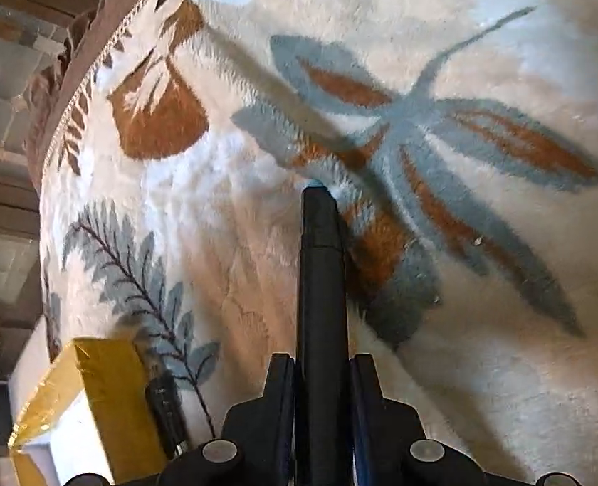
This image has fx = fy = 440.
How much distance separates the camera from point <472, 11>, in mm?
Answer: Approximately 137 millimeters
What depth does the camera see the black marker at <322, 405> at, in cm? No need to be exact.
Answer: Approximately 11 centimeters
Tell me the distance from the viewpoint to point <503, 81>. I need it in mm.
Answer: Approximately 127 millimeters
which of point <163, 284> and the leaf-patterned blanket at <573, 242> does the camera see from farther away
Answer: Point <163, 284>
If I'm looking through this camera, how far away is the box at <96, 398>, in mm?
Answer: Approximately 203 millimeters
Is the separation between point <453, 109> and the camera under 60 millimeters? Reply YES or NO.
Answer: NO
